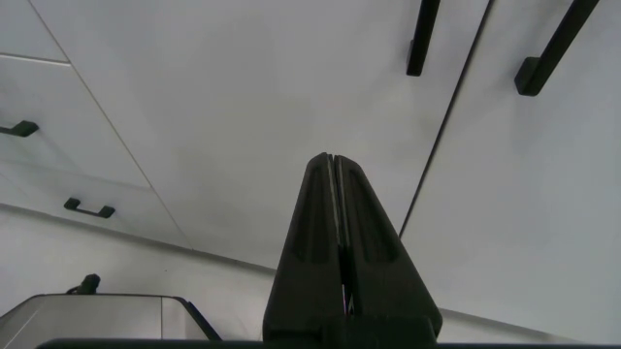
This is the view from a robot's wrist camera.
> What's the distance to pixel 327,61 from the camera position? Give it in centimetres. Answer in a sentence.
Along the camera's viewing axis, pixel 327,61 is 28.7 cm out.
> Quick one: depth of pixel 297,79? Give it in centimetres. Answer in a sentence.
The estimated depth of pixel 297,79 from the camera is 30.7 cm.
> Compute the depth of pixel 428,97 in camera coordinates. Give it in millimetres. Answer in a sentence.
Along the camera's viewing axis, pixel 428,97 is 296 mm out.
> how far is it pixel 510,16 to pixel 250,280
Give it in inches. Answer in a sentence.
The estimated distance from pixel 250,280 to pixel 510,16 is 26.9 in.
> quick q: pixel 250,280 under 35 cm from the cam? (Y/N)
N
